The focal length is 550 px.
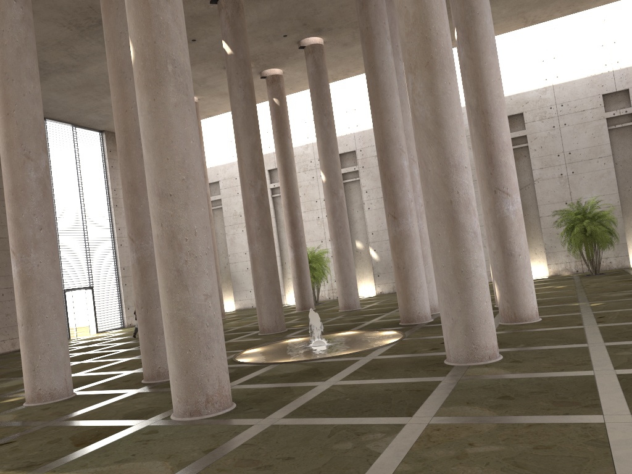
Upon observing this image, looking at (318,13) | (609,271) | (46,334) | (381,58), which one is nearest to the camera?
(46,334)

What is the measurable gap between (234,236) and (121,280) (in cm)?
639

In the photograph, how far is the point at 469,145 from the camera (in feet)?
83.1

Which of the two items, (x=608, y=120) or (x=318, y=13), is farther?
(x=608, y=120)

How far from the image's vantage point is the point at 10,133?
32.8 feet

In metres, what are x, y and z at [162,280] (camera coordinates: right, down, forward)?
(-2.07, 0.59, 7.37)

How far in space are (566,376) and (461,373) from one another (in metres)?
1.42

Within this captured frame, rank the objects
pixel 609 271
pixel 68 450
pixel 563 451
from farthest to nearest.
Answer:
pixel 609 271
pixel 68 450
pixel 563 451

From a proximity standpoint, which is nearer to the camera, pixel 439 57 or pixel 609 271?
pixel 439 57

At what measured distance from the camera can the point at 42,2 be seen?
16.0 meters

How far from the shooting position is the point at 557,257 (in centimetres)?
2380

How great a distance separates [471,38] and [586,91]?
14.1 metres

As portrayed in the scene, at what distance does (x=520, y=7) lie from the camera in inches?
817

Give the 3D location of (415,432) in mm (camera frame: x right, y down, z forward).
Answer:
(988, 1936, 5425)

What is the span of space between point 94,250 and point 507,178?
71.9ft

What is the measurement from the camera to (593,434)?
4.72m

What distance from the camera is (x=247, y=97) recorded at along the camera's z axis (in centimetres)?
1655

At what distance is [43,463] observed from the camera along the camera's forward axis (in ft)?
20.0

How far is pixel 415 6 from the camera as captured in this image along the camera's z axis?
851 cm

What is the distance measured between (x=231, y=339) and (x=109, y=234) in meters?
15.6

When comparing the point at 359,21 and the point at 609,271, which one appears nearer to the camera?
the point at 359,21

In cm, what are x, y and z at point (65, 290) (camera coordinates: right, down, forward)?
(-1167, 248, 2547)

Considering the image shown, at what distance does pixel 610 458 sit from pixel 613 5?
24323 millimetres
